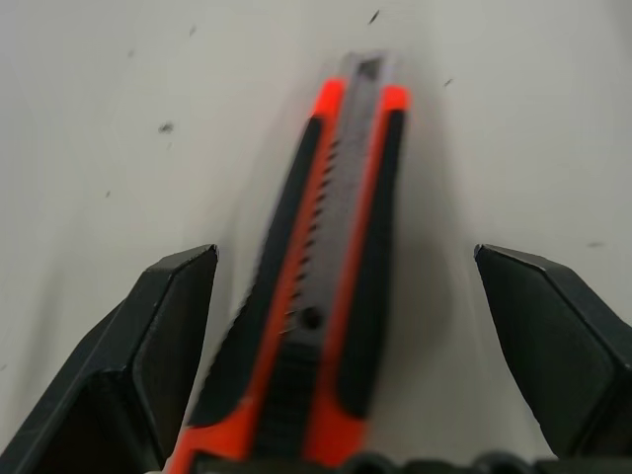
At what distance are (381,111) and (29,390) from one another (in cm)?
11.5

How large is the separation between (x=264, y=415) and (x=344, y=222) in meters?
0.046

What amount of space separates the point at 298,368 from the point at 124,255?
5.7 cm

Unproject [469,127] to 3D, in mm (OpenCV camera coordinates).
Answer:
(46, -33, 118)

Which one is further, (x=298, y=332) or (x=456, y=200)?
(x=456, y=200)

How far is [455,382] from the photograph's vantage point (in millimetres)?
87

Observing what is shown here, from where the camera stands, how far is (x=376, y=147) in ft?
0.341

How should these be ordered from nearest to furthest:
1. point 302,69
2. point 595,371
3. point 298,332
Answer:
1. point 595,371
2. point 298,332
3. point 302,69

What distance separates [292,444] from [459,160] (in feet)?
0.283

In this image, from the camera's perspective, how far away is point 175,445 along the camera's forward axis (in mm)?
71

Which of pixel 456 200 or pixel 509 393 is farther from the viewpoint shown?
pixel 456 200

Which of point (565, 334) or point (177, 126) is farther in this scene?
point (177, 126)

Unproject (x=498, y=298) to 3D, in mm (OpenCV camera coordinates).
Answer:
(42, 14, 90)

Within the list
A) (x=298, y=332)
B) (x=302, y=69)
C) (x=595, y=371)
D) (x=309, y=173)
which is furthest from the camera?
(x=302, y=69)

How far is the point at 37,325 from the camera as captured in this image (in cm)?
10.0

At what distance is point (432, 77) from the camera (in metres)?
0.126

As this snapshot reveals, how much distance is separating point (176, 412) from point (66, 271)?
0.056 meters

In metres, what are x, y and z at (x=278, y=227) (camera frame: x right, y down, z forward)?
(-0.009, -0.002, 0.098)

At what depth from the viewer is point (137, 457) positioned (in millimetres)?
64

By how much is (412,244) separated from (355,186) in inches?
0.87

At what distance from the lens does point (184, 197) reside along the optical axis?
0.109 m

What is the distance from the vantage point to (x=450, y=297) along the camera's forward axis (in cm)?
9.7

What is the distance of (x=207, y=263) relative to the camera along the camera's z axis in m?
0.099
